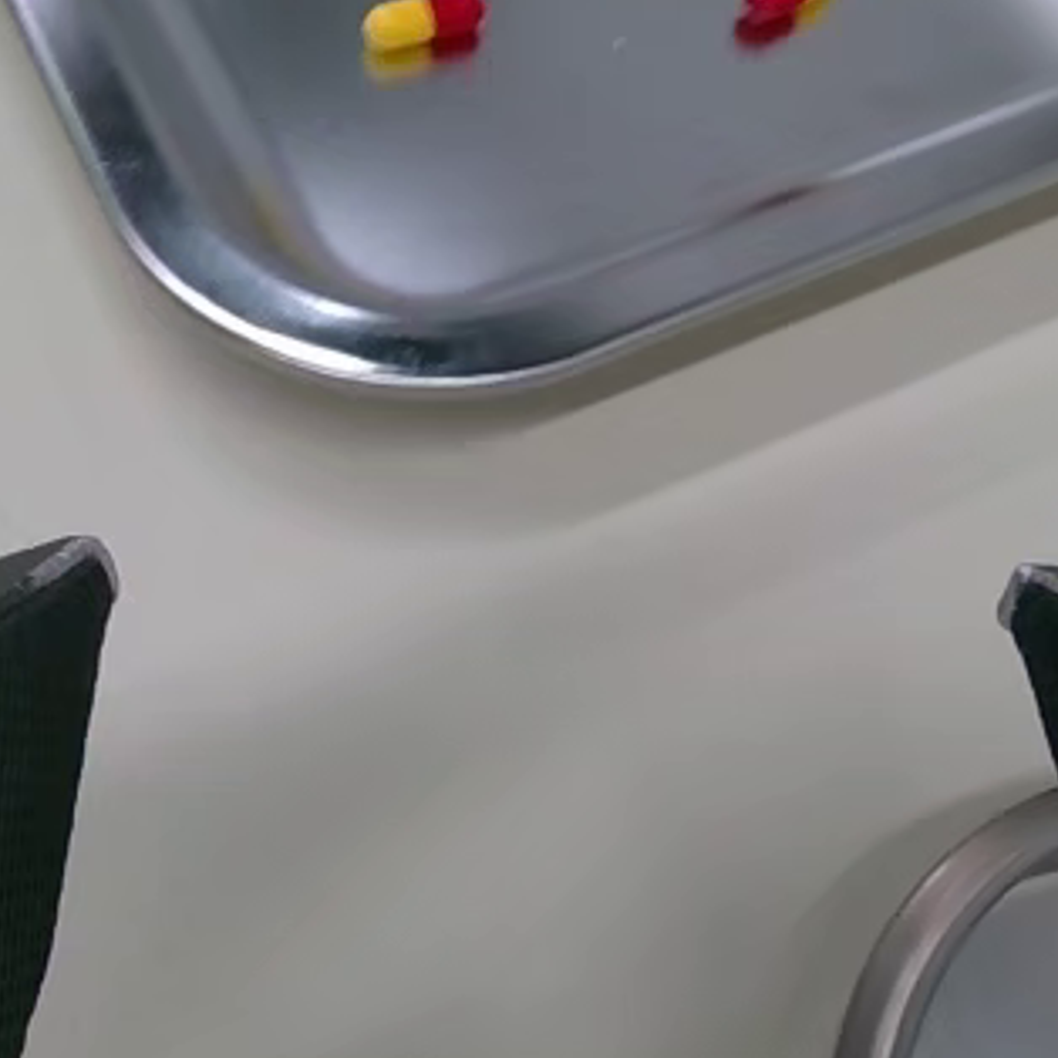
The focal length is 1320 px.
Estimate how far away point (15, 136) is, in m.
0.207
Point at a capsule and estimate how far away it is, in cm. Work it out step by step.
Pixel: (439, 15)
Endpoints: (366, 28), (483, 8)
Span in the image = √((483 − 366)² + (28 − 8)²) = 119 px
True span ≈ 1.9 cm
Distance from the camera = focal length × true span / span in the image = 1320 × 1.9 / 119 = 21.1 cm
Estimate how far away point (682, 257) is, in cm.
17.3
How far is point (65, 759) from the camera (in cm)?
9.1
